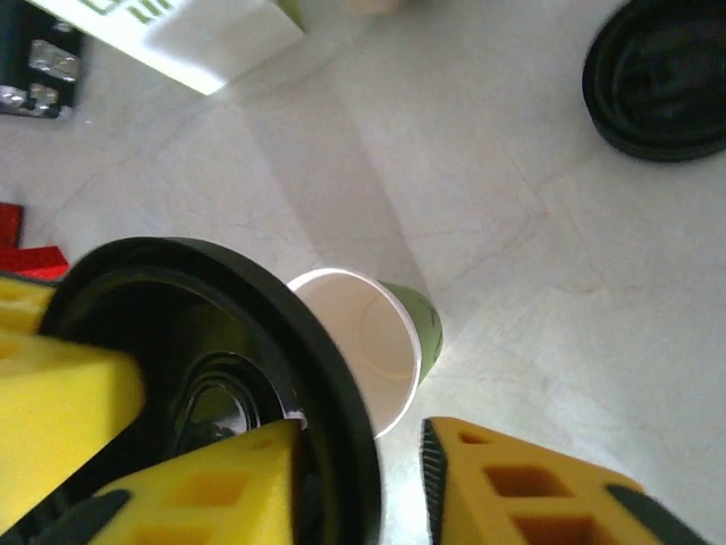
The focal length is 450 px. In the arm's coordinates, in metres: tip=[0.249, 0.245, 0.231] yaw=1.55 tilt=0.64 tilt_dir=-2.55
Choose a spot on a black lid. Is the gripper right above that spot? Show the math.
Black lid: pixel (653, 78)
Spot straight below the gripper: (364, 442)
Offset right in the image ≈ 0.089 m
Offset up in the image ≈ 0.145 m
Image right, in the arm's axes = (cos(yaw), sin(yaw)) = (cos(1.55), sin(1.55)) = (0.021, 1.000)
Image up, in the arm's axes = (-sin(yaw), cos(yaw)) = (-1.000, 0.021)
Move = offset right · image right + offset up · image up = 0.089 · (0.021, 1.000) + 0.145 · (-1.000, 0.021) = (-0.143, 0.092) m
Target = tip + move = (0.249, 0.245) + (-0.143, 0.092) = (0.106, 0.337) m
Distance to move = √((-0.143)² + 0.092²) = 0.170 m
Lined up (within 0.02 m)? 0.170 ≥ 0.02, so no
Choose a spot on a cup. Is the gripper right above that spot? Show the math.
Cup: pixel (387, 332)
Spot straight below the gripper: (364, 442)
Offset right in the image ≈ -0.075 m, ignoring height (the point only appears right of the landing spot because of the viewpoint)
Offset up in the image ≈ 0.005 m
Image right, in the arm's axes = (cos(yaw), sin(yaw)) = (cos(1.55), sin(1.55)) = (0.021, 1.000)
Image up, in the arm's axes = (-sin(yaw), cos(yaw)) = (-1.000, 0.021)
Move = offset right · image right + offset up · image up = -0.075 · (0.021, 1.000) + 0.005 · (-1.000, 0.021) = (-0.007, -0.075) m
Target = tip + move = (0.249, 0.245) + (-0.007, -0.075) = (0.242, 0.170) m
Distance to move = √((-0.007)² + (-0.075)²) = 0.075 m
Lined up (within 0.02 m)? 0.075 ≥ 0.02, so no
